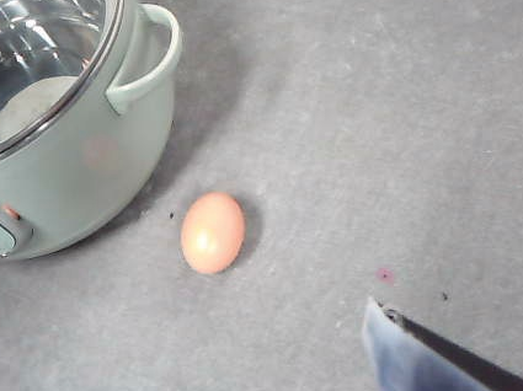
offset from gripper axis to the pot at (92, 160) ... Left: 60 millimeters, down: 28 millimeters.
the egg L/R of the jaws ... Right.
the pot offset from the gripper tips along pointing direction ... 227 millimeters.
